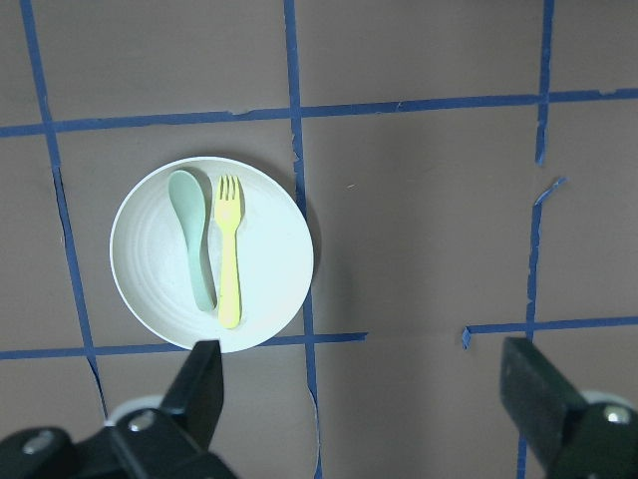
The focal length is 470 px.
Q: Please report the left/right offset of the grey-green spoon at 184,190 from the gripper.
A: left 15.6 cm
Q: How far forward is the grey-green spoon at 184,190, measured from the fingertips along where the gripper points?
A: 29.9 cm
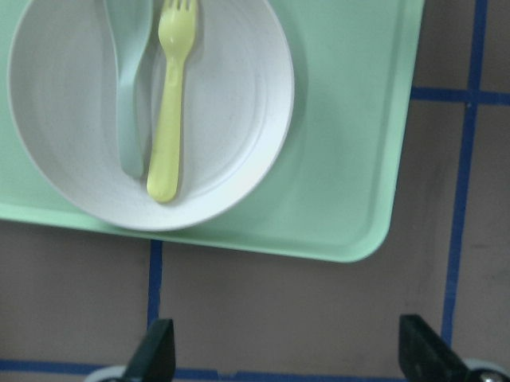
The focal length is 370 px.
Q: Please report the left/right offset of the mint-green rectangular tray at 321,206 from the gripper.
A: right 3.8 cm
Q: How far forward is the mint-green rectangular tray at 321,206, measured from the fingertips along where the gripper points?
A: 13.8 cm
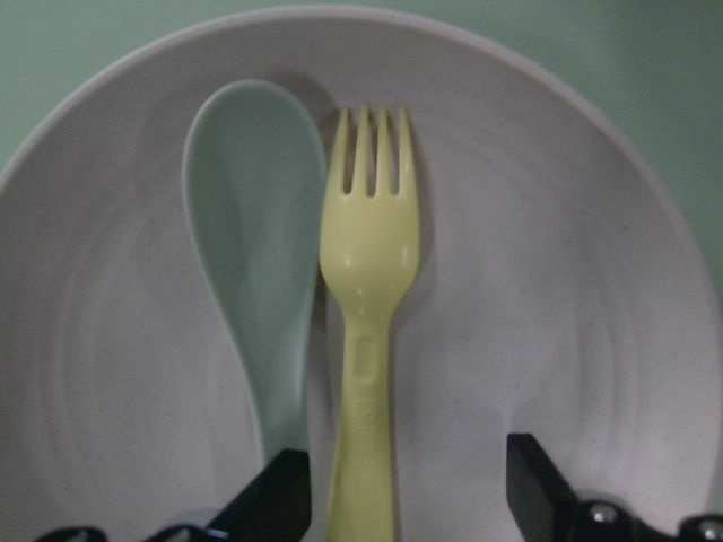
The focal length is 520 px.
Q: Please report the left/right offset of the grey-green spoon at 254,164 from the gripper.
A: left 4.2 cm
